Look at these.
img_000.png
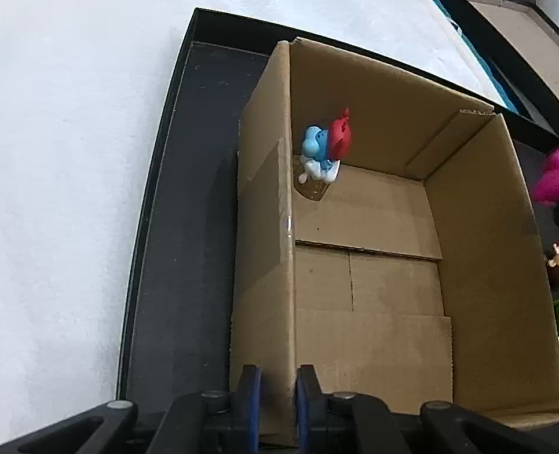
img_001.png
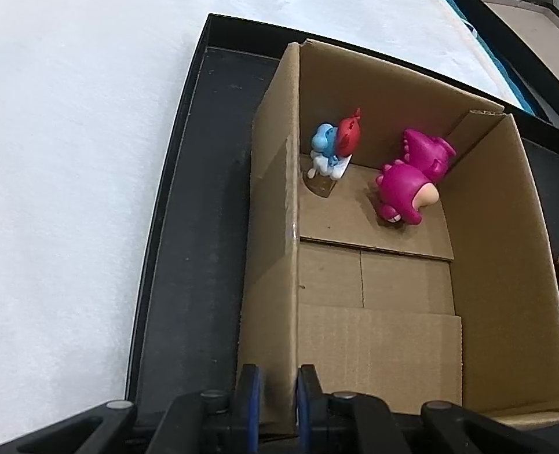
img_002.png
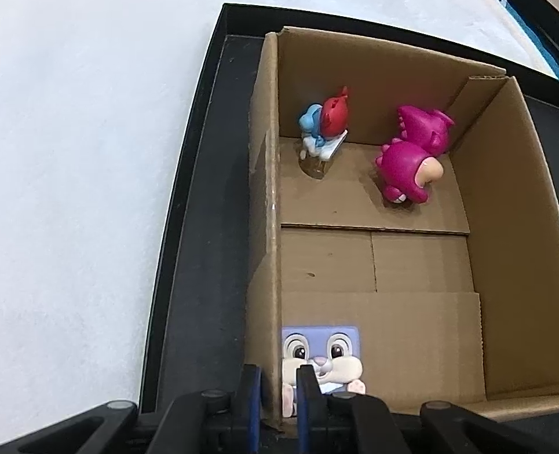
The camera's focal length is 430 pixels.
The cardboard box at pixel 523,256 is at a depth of 22.1 cm.
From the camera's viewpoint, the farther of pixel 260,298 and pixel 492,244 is pixel 492,244.
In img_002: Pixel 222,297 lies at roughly 25.8 cm from the camera.
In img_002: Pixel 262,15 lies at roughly 33.5 cm from the camera.
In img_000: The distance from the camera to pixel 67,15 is 30.5 cm.
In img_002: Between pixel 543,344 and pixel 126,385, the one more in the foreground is pixel 543,344.
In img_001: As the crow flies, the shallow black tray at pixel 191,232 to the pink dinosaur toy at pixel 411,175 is 14.5 cm.
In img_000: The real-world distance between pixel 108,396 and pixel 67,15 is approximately 30.5 cm.
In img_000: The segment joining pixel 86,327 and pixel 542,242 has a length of 40.7 cm.
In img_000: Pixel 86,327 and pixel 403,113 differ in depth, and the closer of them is pixel 86,327.
